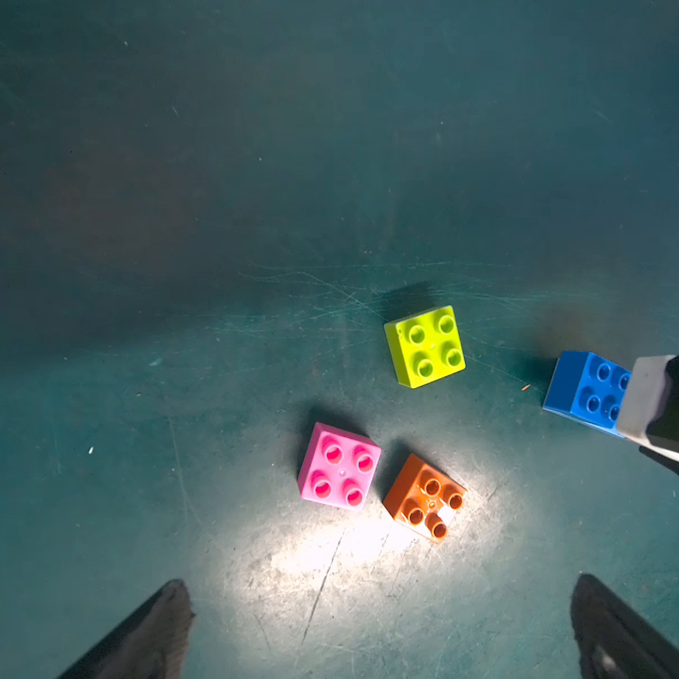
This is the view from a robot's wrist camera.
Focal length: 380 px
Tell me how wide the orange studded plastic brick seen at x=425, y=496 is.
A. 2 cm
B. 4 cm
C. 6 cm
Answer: B.
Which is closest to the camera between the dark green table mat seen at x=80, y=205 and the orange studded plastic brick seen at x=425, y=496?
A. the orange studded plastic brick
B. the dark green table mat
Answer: B.
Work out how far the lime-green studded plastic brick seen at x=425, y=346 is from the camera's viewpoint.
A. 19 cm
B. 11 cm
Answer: A.
